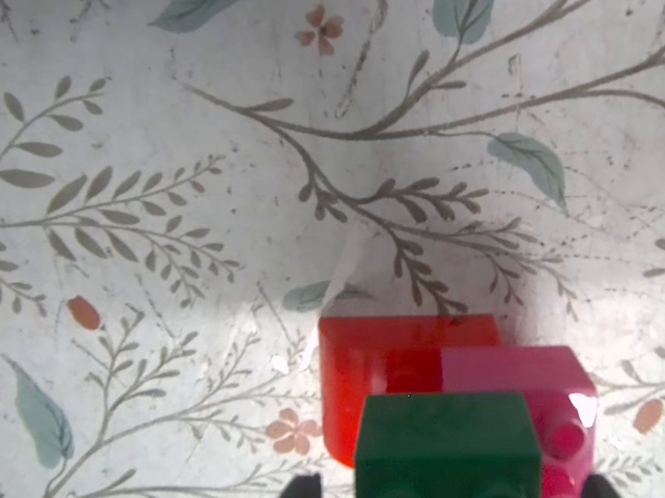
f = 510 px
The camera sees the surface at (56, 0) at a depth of 0.133 m.
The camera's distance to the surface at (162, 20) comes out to 0.130 m.
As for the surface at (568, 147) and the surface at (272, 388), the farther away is the surface at (272, 388).
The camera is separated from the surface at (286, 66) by 0.128 m.
